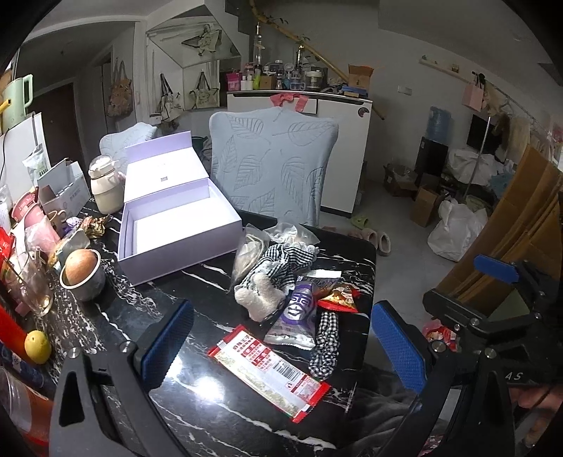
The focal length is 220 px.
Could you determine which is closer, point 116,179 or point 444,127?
point 116,179

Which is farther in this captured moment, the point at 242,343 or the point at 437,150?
the point at 437,150

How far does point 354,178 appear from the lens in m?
1.593

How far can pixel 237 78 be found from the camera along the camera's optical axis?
1.430 m

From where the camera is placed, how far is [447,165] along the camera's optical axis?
1780 mm

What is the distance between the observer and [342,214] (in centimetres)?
182.2

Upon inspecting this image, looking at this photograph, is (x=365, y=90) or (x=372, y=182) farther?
(x=372, y=182)

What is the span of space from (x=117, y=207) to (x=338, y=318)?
60.0 centimetres

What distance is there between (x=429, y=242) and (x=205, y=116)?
258.6 cm

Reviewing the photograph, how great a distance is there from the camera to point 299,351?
238 millimetres

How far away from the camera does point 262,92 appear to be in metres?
1.431

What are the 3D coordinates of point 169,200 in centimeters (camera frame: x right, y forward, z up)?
(-26.8, 46.8, 9.0)

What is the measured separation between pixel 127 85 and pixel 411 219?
10.240 ft

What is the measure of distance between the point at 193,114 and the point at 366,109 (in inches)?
73.28

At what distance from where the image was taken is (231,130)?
0.666m

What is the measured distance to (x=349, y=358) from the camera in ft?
0.749

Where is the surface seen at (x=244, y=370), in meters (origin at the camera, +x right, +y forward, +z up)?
(-0.041, 0.208, -0.150)
